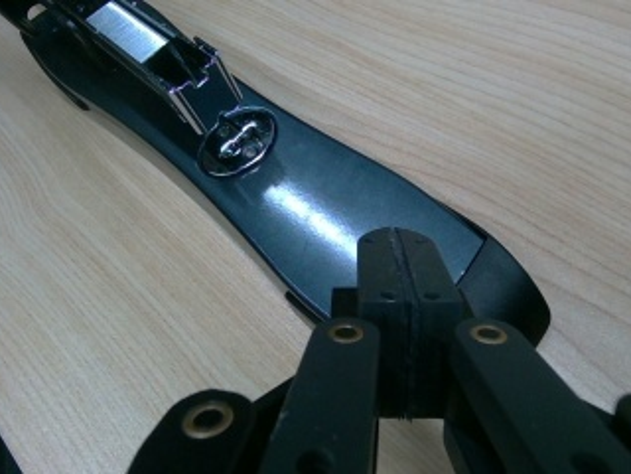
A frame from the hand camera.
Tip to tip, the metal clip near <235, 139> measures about 28 millimetres.
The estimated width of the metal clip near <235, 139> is 19 millimetres.
